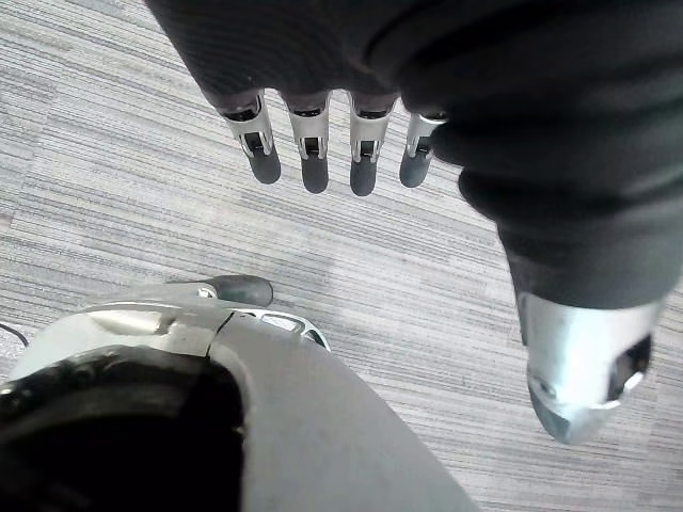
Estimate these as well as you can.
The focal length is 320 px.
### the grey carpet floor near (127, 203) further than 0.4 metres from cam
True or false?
true

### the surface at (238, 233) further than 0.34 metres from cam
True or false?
true

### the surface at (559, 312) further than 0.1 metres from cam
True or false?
false

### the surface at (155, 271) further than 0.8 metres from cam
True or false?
false

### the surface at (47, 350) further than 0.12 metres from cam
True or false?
true

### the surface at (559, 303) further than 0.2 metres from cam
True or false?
false

